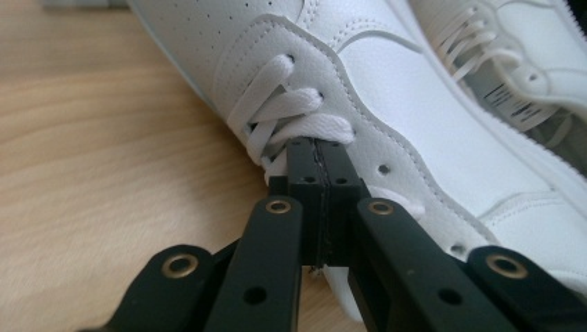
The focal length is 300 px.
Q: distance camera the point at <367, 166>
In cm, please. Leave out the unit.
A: 11.0
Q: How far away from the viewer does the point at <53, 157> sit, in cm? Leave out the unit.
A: 14.2
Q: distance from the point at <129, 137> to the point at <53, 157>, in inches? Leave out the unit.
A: 1.3
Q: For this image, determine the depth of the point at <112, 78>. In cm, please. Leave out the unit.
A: 17.4
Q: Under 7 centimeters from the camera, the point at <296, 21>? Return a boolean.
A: false
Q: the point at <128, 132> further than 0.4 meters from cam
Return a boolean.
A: false
